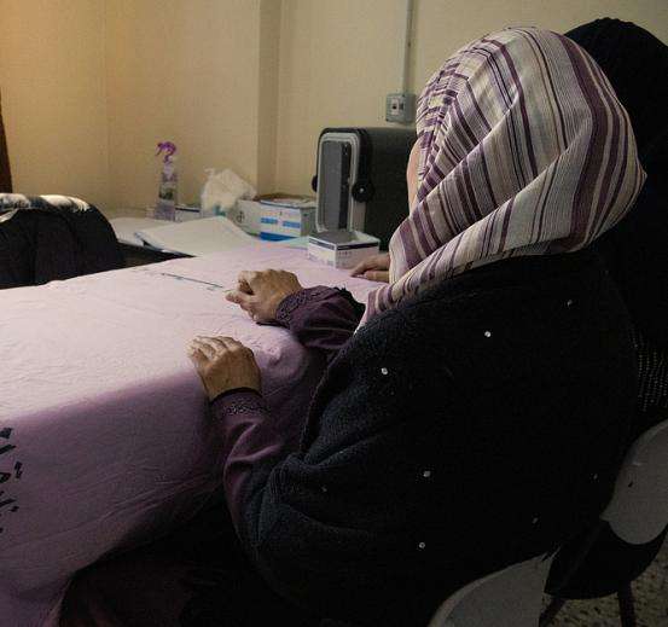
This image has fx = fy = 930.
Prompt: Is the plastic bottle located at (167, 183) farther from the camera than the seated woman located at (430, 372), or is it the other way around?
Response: The plastic bottle is further away.

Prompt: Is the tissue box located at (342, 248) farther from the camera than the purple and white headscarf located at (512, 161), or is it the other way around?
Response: The tissue box is further away.

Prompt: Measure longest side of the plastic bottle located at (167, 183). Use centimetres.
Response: Maybe 25.1cm.

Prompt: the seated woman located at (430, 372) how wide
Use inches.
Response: Something like 20.1in.

